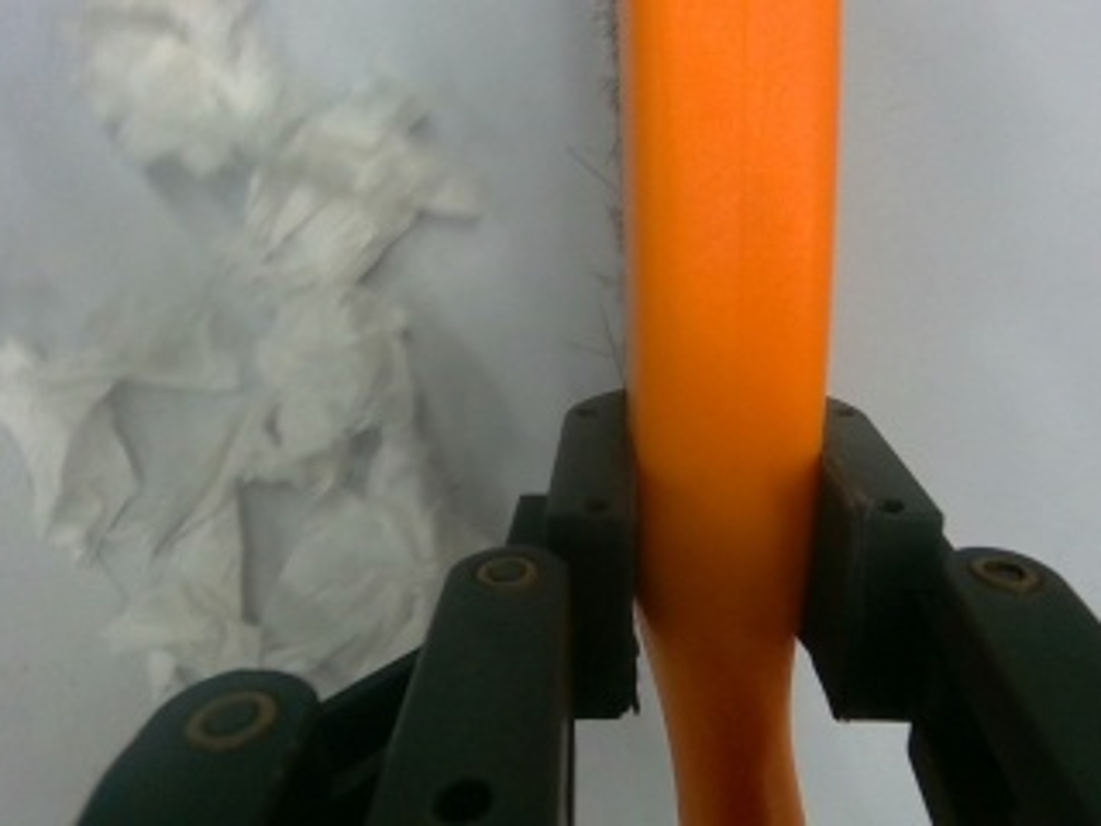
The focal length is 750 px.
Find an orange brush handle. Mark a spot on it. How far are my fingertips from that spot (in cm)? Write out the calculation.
Where the fingertips would meet: at (701, 456), depth ≈ 11.2 cm
Orange brush handle: at (727, 60), depth ≈ 7.4 cm
Forward = object depth - fingertip depth = 7.4 - 11.2 = -3.8 cm
Right of the fingertips ≈ 0.0 cm
Down from the fingertips ≈ -4.1 cm
Total distance = √(forward² + right² + down²) = √((-3.8)² + 0.0² + (-4.1)²) = 5.6 cm
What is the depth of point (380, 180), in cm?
15.5
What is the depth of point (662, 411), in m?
0.085
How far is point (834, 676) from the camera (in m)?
0.081
